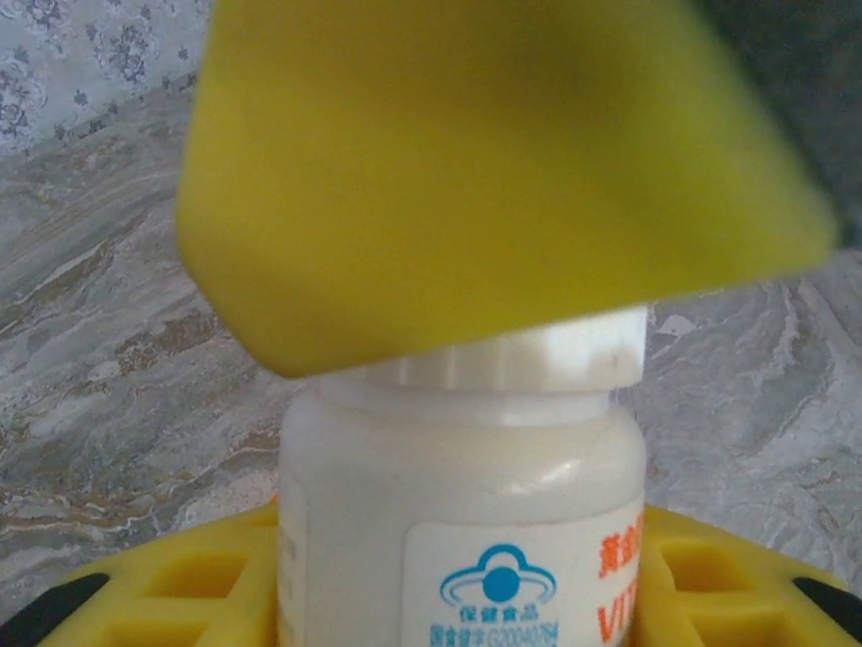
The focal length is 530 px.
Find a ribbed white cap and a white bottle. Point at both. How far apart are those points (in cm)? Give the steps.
Ribbed white cap: at (590, 353), depth ≈ 5.5 cm
White bottle: at (462, 491), depth ≈ 5.1 cm
Gap across the image ≈ 1.9 cm
Depth gap = 5.5 - 5.1 = 0.4 cm
Total distance = sqrt(gap across the image^2 + depth gap^2) = sqrt(1.9^2 + 0.4^2) = 1.9 cm
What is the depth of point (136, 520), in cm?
26.6
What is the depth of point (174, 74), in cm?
51.9
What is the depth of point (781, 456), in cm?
35.8
